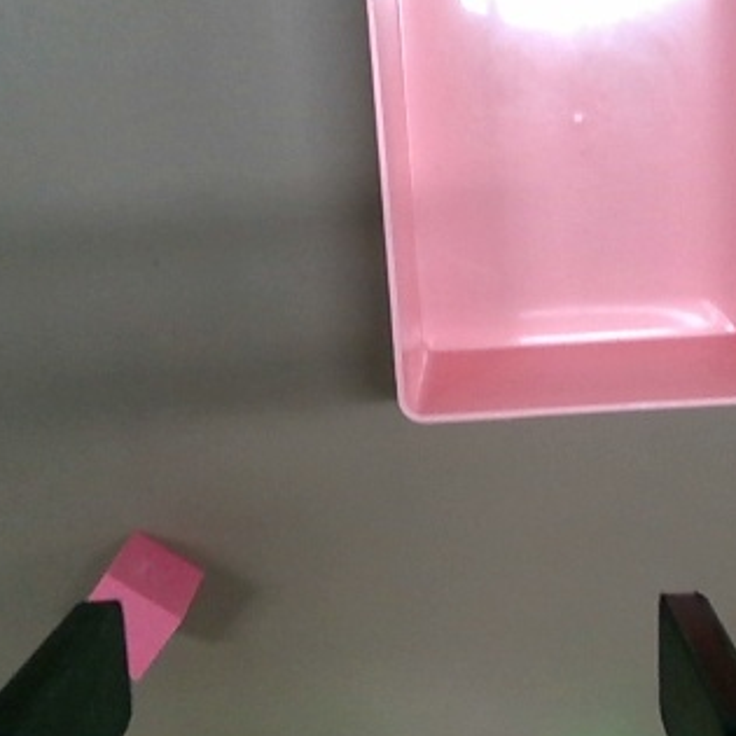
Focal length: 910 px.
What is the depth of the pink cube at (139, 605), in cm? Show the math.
True span ≈ 6.1 cm
Endpoints: (100, 579), (176, 630)
Apparent span = sqrt((176 - 100)^2 + (630 - 579)^2) = 92 px
Distance = focal length * true span / apparent span = 910 * 6.1 / 92 = 60.3 cm
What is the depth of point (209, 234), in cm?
59.9
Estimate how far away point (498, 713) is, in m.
0.690
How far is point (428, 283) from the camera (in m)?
0.608
